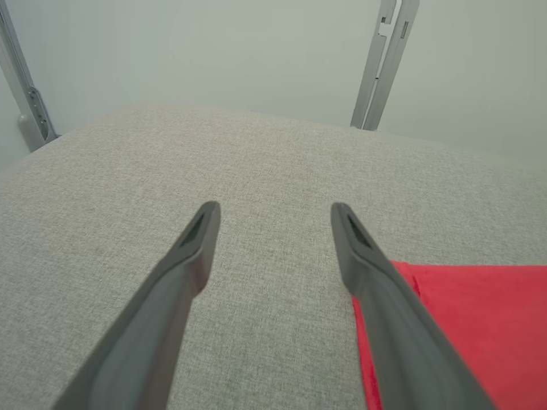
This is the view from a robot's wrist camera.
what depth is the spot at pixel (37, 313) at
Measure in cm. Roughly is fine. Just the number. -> 18
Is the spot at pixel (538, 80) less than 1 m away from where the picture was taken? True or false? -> True.
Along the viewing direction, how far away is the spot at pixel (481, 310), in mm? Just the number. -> 185
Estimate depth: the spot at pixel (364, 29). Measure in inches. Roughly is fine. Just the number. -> 24
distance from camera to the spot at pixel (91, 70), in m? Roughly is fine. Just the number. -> 0.79
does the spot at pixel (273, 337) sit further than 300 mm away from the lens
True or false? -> False.
